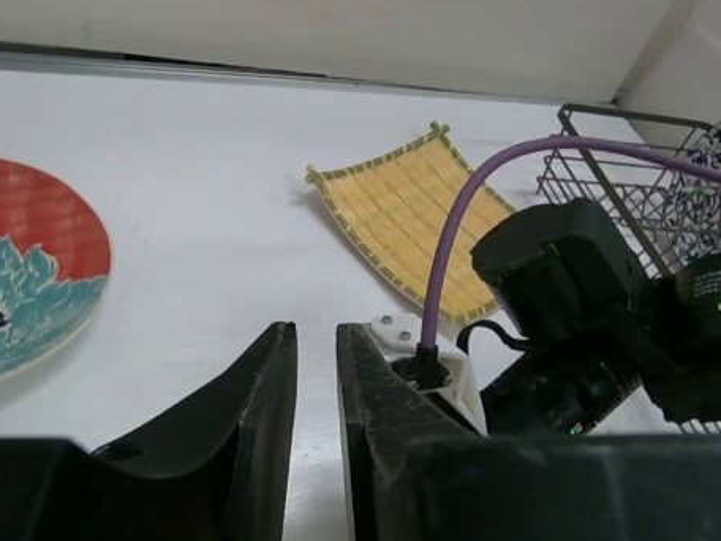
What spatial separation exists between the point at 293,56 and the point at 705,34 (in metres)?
0.61

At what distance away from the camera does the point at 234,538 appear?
0.07m

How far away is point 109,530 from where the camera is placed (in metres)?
0.04

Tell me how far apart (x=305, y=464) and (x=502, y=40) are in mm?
655

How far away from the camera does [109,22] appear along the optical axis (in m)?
0.65

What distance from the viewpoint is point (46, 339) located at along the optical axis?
41.5 cm

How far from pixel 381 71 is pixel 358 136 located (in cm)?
15.9

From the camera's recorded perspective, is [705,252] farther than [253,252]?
Yes

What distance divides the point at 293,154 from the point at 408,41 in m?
0.26

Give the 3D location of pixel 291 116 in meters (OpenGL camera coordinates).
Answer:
(-0.078, 0.174, -0.696)

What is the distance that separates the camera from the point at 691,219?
74.2 cm

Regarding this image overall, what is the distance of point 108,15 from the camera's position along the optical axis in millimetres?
640

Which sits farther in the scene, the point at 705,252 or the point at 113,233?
the point at 705,252

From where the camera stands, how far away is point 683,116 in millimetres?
943

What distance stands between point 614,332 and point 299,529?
0.786ft

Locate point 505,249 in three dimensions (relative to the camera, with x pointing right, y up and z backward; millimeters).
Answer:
(75, 11, -327)

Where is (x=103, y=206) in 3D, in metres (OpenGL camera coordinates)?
(-0.224, 0.056, -0.530)

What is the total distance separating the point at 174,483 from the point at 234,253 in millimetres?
507

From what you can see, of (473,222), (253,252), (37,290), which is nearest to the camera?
(37,290)

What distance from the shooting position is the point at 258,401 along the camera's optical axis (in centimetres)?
9.5

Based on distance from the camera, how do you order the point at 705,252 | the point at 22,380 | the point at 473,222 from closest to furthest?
the point at 22,380, the point at 473,222, the point at 705,252

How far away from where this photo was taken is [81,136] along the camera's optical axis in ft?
1.88

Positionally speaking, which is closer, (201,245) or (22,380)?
(22,380)
